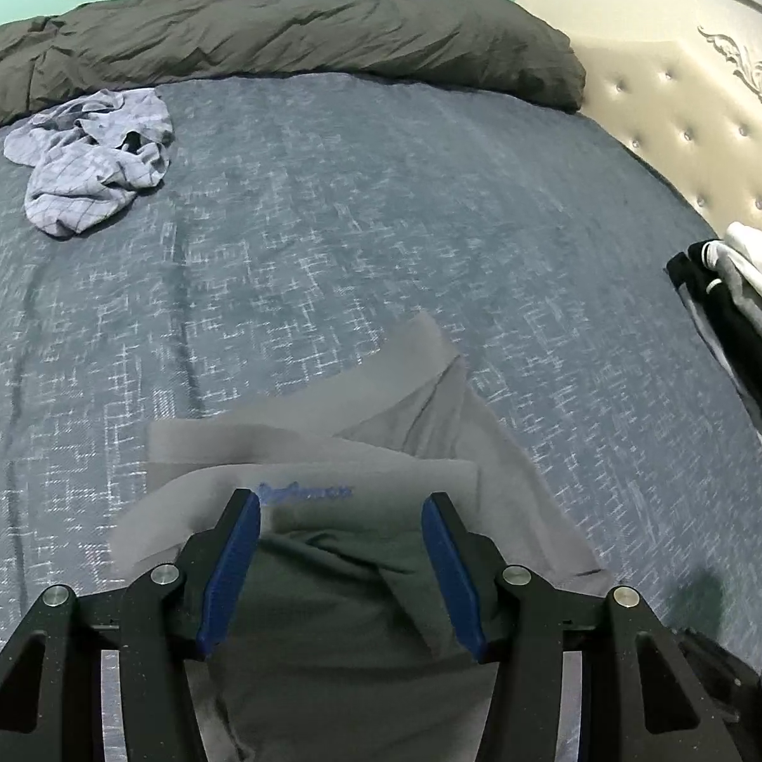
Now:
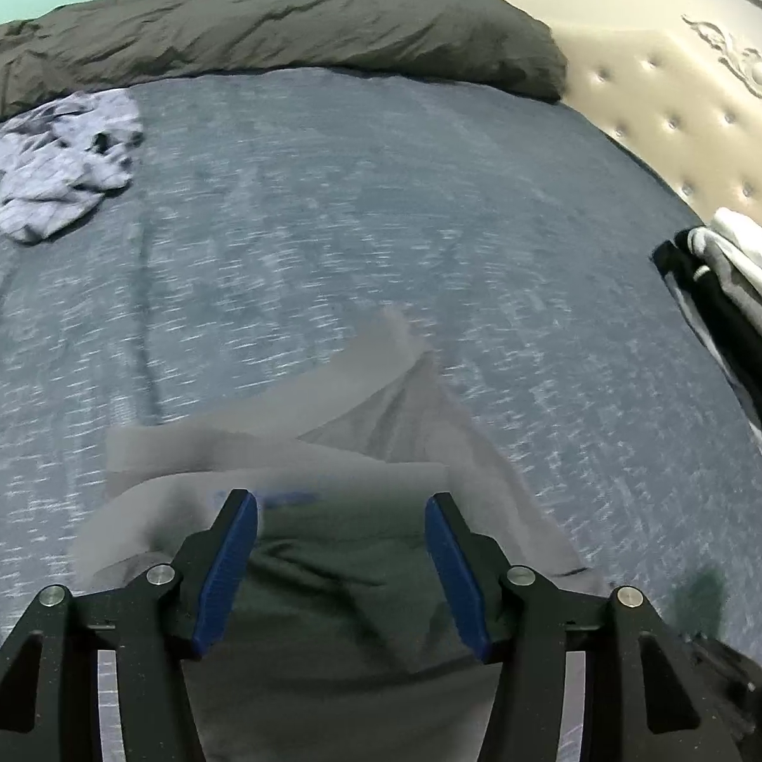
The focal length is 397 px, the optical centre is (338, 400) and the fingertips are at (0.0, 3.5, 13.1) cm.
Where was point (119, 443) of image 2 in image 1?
[158, 435]
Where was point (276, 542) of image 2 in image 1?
[316, 533]
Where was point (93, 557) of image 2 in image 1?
[130, 548]
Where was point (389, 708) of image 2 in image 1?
[419, 696]
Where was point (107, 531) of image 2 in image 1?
[145, 522]
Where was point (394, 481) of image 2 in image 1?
[423, 477]
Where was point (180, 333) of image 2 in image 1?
[218, 331]
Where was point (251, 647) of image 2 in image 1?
[291, 635]
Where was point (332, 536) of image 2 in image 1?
[365, 527]
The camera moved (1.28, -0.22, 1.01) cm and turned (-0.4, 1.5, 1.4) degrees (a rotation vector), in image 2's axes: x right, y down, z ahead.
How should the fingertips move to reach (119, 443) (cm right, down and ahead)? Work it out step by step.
In image 1: (158, 435)
Lens distortion: too large to triangulate
Estimated depth ~ 15.1 cm
Right of the camera ~ -9.4 cm
Down from the camera ~ 1.8 cm
Offset = (right, down, depth) - fingertips = (-9.4, 1.8, 15.1) - (0.0, 3.5, 13.1) = (-9.4, -1.7, 2.0) cm
Between the fingers? no
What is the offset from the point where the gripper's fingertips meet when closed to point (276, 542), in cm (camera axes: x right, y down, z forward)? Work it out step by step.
In image 1: (316, 533)
Lens distortion: small
Corrected for the turn = (316, 533) rotated by (0.4, -1.5, -1.4) degrees = (309, 531)
Shift in x = 309 - 276 = 33 px
Pixels from centre = 309 - 338 = -29 px
Depth = (focal length * move right - pixels from centre * move ahead) / shift = (397 * 1.28 - (-29) * 1.01) / 33 = (508.16 - (-29.29)) / 33 = 537.45 / 33 = 16.3 cm
Right of the camera ~ -2.7 cm
Down from the camera ~ 6.2 cm
Offset = (right, down, depth) - fingertips = (-2.7, 6.2, 16.3) - (0.0, 3.5, 13.1) = (-2.7, 2.7, 3.2) cm
Between the fingers? no
